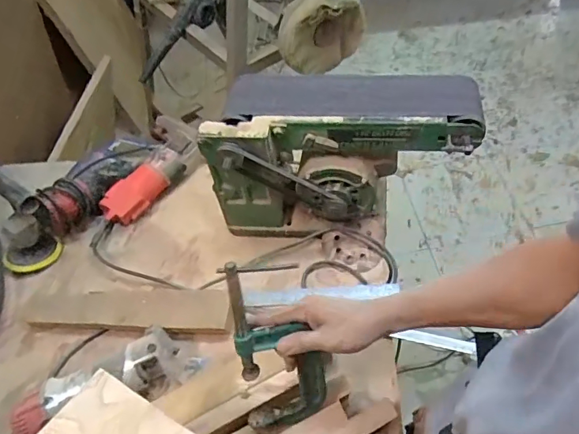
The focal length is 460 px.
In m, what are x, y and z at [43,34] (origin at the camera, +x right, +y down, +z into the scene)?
(-0.787, -0.594, 1.579)

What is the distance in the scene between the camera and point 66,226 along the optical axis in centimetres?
89.2

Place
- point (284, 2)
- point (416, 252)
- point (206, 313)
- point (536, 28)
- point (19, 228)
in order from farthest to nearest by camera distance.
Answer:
point (536, 28)
point (416, 252)
point (284, 2)
point (19, 228)
point (206, 313)

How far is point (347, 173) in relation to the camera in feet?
2.41

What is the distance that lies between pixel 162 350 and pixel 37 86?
1.34 meters

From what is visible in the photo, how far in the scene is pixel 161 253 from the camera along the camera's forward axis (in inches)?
34.66

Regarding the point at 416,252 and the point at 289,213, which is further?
the point at 416,252

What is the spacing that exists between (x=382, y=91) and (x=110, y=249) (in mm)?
571

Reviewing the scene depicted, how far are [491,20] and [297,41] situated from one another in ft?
5.73

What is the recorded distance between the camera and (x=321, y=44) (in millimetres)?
1185

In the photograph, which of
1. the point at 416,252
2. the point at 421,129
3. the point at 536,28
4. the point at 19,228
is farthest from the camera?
the point at 536,28

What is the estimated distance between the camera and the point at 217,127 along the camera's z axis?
0.69 meters

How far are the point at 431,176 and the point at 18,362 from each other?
1468mm

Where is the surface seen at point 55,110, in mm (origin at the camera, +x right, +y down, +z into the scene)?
(-820, -383, 1738)

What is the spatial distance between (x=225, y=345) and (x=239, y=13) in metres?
0.90

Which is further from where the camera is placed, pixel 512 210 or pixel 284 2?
pixel 512 210

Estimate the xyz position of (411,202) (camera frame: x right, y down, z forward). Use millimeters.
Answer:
(478, -59, 1744)

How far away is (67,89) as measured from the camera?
1727mm

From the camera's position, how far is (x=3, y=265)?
0.89 m

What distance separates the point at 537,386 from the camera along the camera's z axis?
0.31 m

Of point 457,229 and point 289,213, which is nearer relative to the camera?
point 289,213

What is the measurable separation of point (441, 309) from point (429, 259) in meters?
1.15

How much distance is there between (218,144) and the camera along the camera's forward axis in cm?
68.6
